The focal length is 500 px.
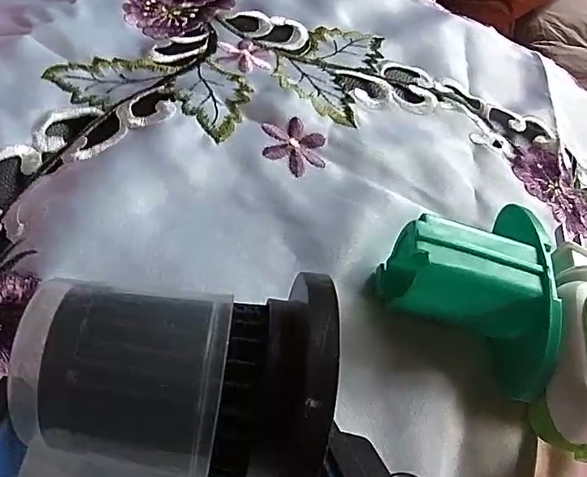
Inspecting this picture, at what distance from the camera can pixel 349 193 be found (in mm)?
195

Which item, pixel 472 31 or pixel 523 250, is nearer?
pixel 523 250

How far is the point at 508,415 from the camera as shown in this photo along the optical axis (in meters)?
0.162

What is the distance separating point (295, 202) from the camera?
0.605ft

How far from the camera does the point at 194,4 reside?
25.4 centimetres

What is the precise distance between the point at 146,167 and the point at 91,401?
0.336ft

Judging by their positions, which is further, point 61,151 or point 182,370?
point 61,151

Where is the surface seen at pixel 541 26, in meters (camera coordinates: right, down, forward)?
(0.296, -0.232, 0.479)

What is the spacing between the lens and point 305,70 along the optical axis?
0.235 metres

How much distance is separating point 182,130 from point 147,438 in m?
0.127

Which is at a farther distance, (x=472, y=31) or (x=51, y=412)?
(x=472, y=31)

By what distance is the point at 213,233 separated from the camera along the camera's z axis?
0.545 feet

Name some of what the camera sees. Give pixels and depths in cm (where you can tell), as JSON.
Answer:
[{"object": "clear cap", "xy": [134, 378]}, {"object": "flowered cloth", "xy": [159, 143], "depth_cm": 18.0}]

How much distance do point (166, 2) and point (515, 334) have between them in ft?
0.780

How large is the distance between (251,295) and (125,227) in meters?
0.047

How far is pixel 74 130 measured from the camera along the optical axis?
186mm

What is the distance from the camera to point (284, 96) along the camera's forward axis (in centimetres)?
21.5

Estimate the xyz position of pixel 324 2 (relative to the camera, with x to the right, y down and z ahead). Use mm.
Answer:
(26, -141, 281)
